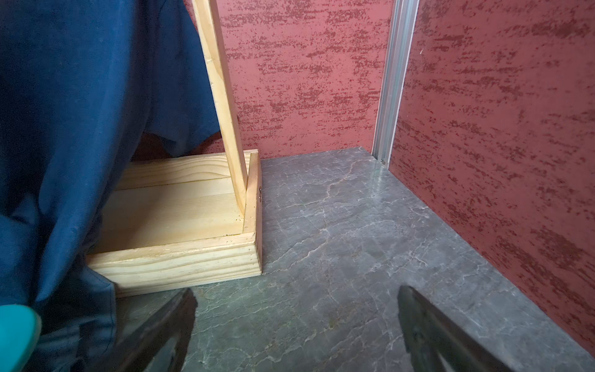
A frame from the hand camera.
How do the spot at column 90, row 256 and the spot at column 429, row 262 compare, which is closer to the camera? Pretty sure it's the spot at column 90, row 256.
Depth estimate for the spot at column 236, row 247, please. 22.3 cm or so.
I'd like the distance from the camera to the spot at column 244, row 322. I'd say 20.8 cm.
how far away is the spot at column 461, row 332 from the camera in this shot It's 6.9 cm away.
